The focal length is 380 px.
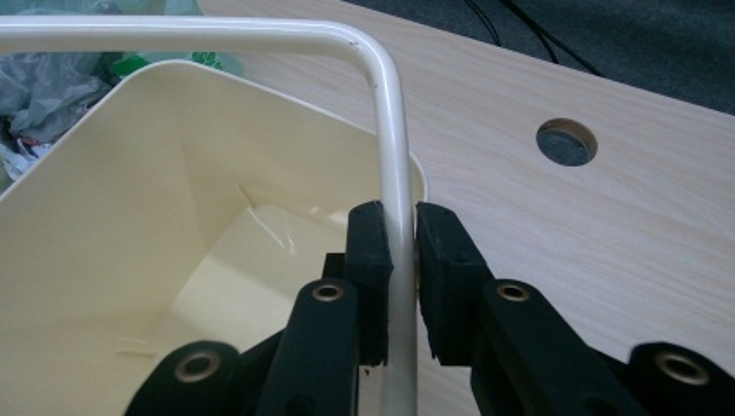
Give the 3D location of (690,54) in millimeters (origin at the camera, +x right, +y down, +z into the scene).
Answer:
(1043, -493, 1206)

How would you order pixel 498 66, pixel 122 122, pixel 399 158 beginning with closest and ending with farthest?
pixel 399 158 < pixel 122 122 < pixel 498 66

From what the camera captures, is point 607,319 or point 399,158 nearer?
point 399,158

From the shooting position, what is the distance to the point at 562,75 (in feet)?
1.16

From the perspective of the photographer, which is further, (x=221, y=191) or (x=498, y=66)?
(x=498, y=66)

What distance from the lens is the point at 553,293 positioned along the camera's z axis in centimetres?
26.4

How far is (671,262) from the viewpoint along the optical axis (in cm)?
27.0

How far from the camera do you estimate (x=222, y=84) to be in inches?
7.11

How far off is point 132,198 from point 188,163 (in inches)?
1.50

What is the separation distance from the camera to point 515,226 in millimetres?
288

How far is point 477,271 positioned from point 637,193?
294 millimetres

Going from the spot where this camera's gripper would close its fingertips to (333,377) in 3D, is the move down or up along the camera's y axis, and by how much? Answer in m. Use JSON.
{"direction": "down", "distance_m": 0.017}

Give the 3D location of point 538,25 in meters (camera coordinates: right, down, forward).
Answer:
(0.595, -0.634, 1.299)

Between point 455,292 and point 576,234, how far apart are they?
25.1 centimetres

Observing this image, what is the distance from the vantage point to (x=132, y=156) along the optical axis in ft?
0.64

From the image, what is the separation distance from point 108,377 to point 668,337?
1.174ft

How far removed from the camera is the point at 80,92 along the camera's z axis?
0.850 feet

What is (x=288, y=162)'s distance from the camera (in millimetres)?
223

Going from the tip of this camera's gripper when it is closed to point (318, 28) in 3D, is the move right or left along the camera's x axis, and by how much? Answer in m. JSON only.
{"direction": "left", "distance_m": 0.025}

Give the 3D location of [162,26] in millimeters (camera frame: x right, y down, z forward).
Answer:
(-71, -63, 129)

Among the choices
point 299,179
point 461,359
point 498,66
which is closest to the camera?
point 461,359

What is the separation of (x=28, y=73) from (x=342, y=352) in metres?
0.33

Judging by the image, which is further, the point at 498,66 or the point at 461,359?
the point at 498,66

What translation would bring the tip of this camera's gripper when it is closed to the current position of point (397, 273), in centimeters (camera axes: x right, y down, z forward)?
(-0.1, 0.9, -2.1)

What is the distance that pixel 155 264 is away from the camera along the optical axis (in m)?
0.24

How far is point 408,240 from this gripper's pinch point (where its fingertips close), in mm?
19

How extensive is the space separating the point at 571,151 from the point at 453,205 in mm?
121
